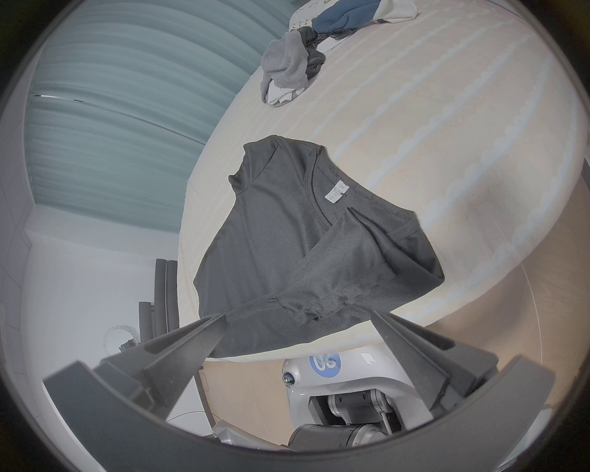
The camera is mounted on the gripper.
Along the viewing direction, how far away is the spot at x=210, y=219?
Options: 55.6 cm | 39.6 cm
55.6 cm
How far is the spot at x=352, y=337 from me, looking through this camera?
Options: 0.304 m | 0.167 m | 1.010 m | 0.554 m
0.167 m
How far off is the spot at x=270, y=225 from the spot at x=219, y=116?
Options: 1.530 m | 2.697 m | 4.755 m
1.530 m
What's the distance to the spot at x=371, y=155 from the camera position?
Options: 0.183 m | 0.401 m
0.183 m
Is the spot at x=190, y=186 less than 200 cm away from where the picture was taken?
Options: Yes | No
Yes
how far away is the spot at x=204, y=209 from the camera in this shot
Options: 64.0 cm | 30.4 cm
64.0 cm
